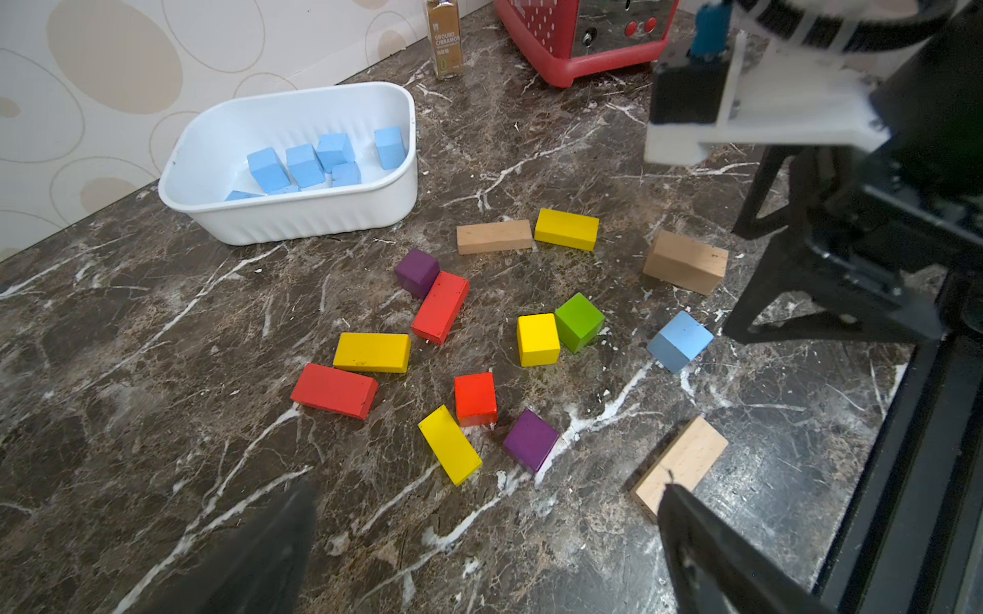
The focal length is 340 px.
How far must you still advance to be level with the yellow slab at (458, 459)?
112 millimetres or so.
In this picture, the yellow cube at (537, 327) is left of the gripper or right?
Right, I think.
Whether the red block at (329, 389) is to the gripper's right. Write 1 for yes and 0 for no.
0
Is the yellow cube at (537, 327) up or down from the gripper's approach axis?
For pointing at the yellow cube at (537, 327), the required vertical shift in the gripper's frame is down.
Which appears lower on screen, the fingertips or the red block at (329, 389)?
The fingertips are lower in the photo.
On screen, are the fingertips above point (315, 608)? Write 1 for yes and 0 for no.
1.
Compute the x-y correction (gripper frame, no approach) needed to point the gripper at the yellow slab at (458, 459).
It's 21 millimetres to the left and 117 millimetres down in the gripper's frame.
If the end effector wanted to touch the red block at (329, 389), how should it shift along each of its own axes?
In the gripper's frame, the offset from the fingertips to the red block at (329, 389) is 127 millimetres to the left, 92 millimetres down and 155 millimetres forward.
